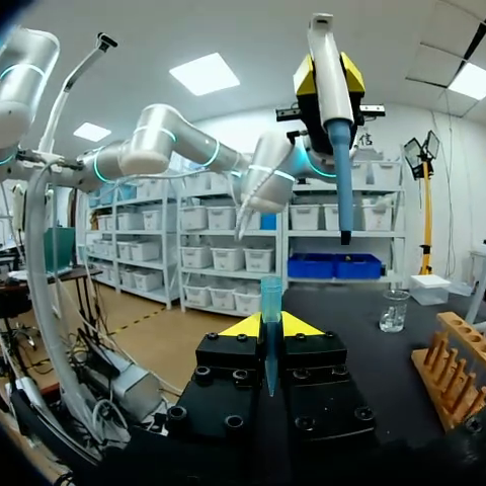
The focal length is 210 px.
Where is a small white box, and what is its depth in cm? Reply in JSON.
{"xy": [229, 258], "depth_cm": 209.0}
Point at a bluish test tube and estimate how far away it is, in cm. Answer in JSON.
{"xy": [273, 291], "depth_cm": 10.6}
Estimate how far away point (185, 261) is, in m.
2.218
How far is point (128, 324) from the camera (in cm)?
171.7
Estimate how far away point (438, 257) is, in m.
1.982
